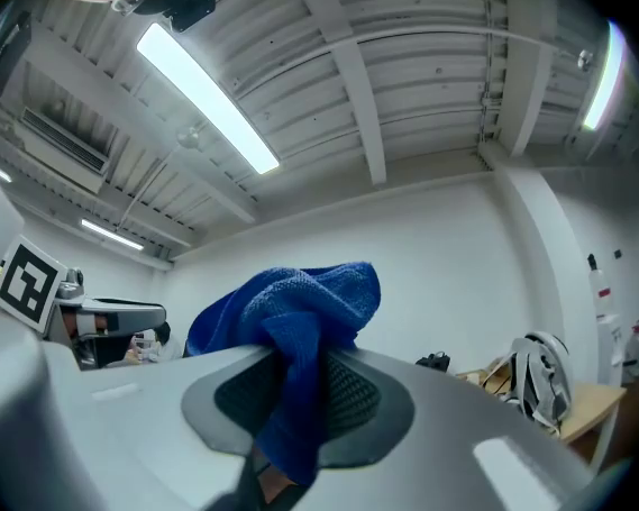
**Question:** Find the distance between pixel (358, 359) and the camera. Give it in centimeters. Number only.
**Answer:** 7.6

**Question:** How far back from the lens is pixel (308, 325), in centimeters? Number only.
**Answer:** 9.0

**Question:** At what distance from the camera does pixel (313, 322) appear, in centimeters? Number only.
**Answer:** 9.2

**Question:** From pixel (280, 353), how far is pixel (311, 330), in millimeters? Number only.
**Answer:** 23

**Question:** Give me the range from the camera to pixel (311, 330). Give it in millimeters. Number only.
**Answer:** 90

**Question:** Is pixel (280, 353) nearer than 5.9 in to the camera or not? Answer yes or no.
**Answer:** yes

